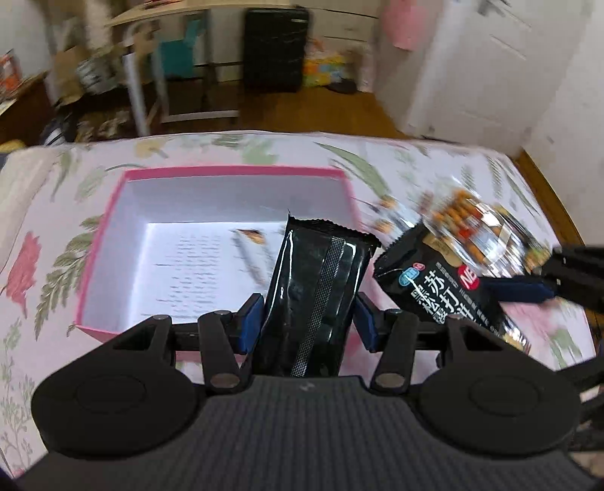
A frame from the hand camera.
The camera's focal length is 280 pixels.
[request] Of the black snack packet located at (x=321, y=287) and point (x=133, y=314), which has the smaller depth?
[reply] The black snack packet located at (x=321, y=287) is nearer the lens.
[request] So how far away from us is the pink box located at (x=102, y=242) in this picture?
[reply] Maybe 24.9 centimeters.
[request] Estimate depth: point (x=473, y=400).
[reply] Estimated at 4.7 centimeters.
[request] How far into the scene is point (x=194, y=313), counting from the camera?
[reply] Approximately 32.0 centimeters.
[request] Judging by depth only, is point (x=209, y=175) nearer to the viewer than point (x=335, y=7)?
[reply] yes
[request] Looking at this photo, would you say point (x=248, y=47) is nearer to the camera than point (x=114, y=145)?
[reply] no
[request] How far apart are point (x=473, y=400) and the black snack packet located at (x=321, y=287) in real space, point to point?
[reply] approx 10.1 centimeters
